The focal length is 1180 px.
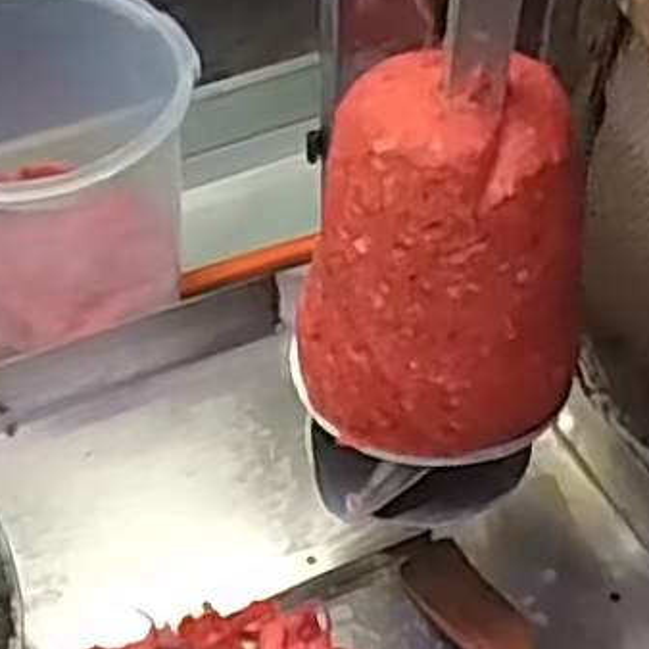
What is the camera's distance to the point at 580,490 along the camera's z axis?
2.356ft

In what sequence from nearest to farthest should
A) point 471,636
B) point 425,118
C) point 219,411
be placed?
point 425,118
point 471,636
point 219,411

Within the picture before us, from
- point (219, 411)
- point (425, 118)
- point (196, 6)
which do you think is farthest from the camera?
point (196, 6)

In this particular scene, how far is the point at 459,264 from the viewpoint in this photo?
47.1 centimetres

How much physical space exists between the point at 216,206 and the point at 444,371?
43.9 cm

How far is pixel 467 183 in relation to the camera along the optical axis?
18.00 inches

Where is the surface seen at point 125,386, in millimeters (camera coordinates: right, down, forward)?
(-130, 42, 778)

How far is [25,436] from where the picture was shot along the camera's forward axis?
2.462 ft

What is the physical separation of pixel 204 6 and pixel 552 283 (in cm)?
47.4

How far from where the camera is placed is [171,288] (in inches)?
32.02

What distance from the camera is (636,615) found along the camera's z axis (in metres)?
0.725

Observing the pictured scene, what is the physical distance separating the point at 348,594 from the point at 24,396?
254 mm

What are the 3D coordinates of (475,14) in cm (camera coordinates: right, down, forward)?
(5.5, -11.2, 44.7)

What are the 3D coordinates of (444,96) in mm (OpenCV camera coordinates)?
(46, -87, 468)

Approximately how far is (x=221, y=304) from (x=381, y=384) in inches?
12.39

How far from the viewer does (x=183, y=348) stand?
2.610ft

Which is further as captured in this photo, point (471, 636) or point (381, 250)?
point (471, 636)

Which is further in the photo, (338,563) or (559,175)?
(338,563)

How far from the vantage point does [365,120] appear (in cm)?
47.2

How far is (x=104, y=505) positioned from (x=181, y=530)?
55 mm

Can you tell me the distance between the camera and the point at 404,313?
0.491 metres

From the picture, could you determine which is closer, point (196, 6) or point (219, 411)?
point (219, 411)

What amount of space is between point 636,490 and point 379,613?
0.582ft
